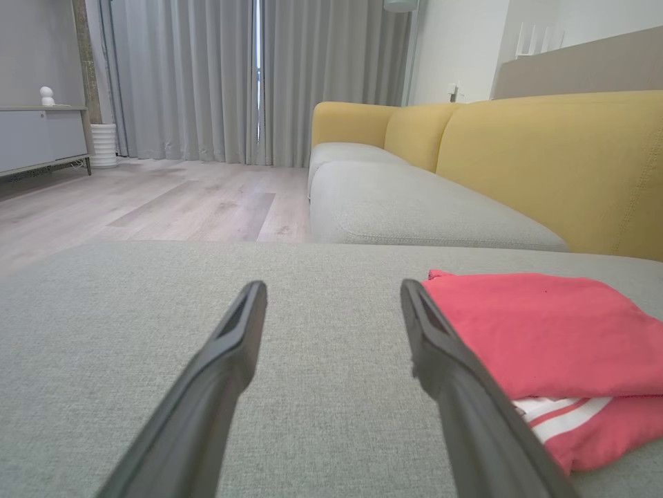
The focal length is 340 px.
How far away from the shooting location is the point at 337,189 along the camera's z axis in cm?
104.0

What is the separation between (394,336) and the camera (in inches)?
11.17

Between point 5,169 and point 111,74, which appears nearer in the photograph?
point 5,169

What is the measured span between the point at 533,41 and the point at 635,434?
2.086 meters

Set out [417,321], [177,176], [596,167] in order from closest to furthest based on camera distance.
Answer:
[417,321], [596,167], [177,176]

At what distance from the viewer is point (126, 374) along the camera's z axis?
0.229 metres

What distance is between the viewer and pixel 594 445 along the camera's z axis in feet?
0.622

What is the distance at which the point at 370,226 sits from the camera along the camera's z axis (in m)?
0.716

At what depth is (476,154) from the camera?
1.310 meters

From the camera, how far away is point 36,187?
216.0 cm

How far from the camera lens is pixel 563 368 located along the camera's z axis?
0.753ft

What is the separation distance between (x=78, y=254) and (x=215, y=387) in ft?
1.533

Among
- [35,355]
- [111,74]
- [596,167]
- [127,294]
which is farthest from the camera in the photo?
[111,74]

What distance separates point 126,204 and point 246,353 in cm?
222.0

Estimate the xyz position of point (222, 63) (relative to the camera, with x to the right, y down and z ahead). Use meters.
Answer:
(-1.089, -1.847, 3.388)

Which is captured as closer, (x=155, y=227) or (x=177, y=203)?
(x=155, y=227)

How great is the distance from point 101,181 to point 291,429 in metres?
2.895

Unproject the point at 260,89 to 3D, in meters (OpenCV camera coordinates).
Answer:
(-0.726, -1.632, 3.499)

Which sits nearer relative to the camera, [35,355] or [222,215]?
[35,355]

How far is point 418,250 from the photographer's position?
492 mm

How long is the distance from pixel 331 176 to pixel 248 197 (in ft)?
3.797

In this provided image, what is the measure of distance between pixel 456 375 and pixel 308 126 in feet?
12.519

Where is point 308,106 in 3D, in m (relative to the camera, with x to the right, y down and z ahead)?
(-0.242, -1.484, 3.574)
